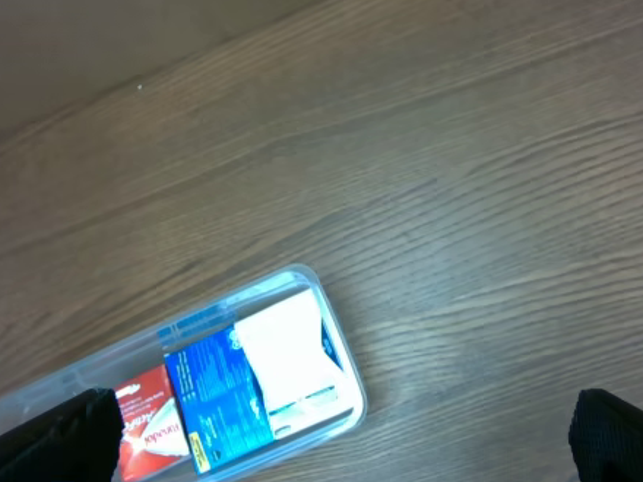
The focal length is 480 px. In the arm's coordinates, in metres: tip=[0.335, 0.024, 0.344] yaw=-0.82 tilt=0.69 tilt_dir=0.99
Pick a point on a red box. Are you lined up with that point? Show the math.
Red box: at (154, 449)
Going straight down, the gripper lands at: (414, 369)
Offset right in the image ≈ -0.238 m
Offset up in the image ≈ -0.075 m
Image right, in the arm's axes = (cos(yaw), sin(yaw)) = (cos(-0.82), sin(-0.82)) = (0.682, -0.731)
Image up, in the arm's axes = (-sin(yaw), cos(yaw)) = (0.731, 0.682)
Move = offset right · image right + offset up · image up = -0.238 · (0.682, -0.731) + (-0.075) · (0.731, 0.682) = (-0.217, 0.123) m
Goal = tip + move = (0.335, 0.024) + (-0.217, 0.123) = (0.118, 0.147) m
Length of the move = √((-0.217)² + 0.123²) = 0.249 m
Lined up (within 0.02 m)? 0.249 ≥ 0.02, so no
